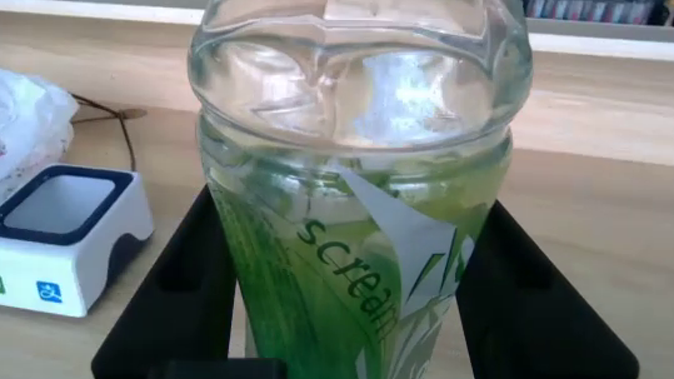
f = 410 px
<question>Compute the depth of the spot at pixel (0, 374) in camera coordinates. Answer in cm. Answer in a sentence.</question>
<answer>The camera is separated from the spot at pixel (0, 374) by 25.5 centimetres.</answer>
<question>What's the camera depth reading for the spot at pixel (8, 229) in cm? Answer in a sentence.</question>
<answer>The z-distance from the camera to the spot at pixel (8, 229) is 28.3 centimetres.</answer>
<question>distance from camera to the spot at pixel (63, 377) in cm? Answer in a sentence.</question>
<answer>From the lens, the spot at pixel (63, 377) is about 25.6 centimetres away.</answer>
<question>The spot at pixel (645, 217) is how far from the camera in cm? Answer in a sentence.</question>
<answer>From where the picture was taken, the spot at pixel (645, 217) is about 46.0 centimetres away.</answer>
<question>What's the depth of the spot at pixel (600, 130) in this frame in cm? Answer in a sentence.</question>
<answer>Looking through the camera, the spot at pixel (600, 130) is about 55.0 centimetres away.</answer>
<question>How far is the spot at pixel (0, 374) to the spot at pixel (645, 217) in cm? Answer in a sentence.</question>
<answer>Going straight from the spot at pixel (0, 374) to the spot at pixel (645, 217) covers 59.0 centimetres.</answer>
<question>Estimate how far from the lens the spot at pixel (48, 1) is. Answer in cm. Answer in a sentence.</question>
<answer>The spot at pixel (48, 1) sits 50.5 centimetres from the camera.</answer>
